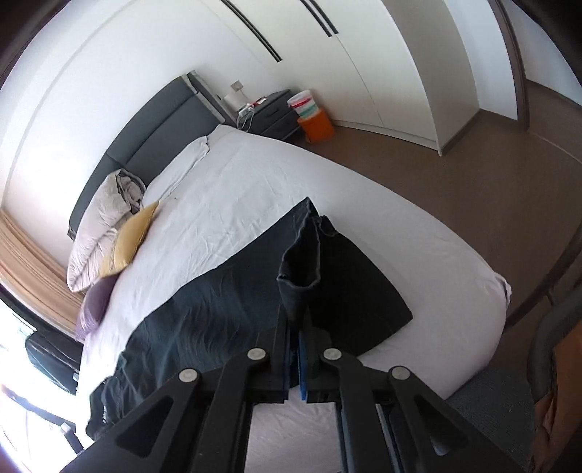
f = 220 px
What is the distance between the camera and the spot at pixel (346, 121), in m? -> 1.465 m or so.
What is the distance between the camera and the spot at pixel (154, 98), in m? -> 1.434 m or so.
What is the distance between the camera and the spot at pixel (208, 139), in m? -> 1.630 m or so.
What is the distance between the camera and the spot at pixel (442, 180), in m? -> 0.810 m or so.
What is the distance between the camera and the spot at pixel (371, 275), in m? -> 0.195 m or so.
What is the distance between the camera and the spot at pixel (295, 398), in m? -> 0.173 m or so.
